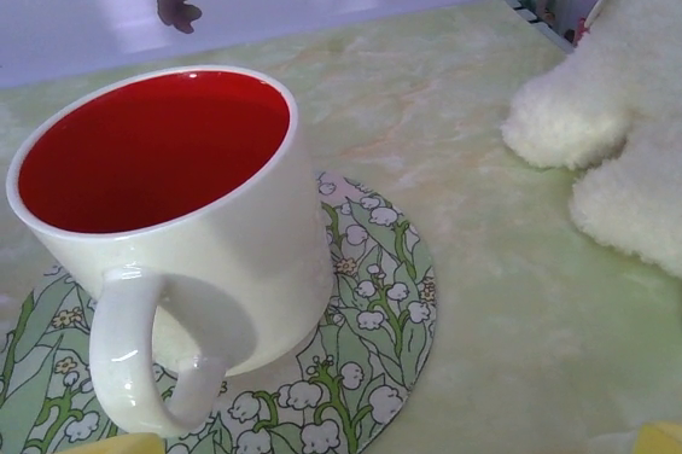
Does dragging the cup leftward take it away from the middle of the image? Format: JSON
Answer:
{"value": "yes"}
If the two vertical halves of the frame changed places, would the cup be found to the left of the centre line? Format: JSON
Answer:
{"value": "no"}
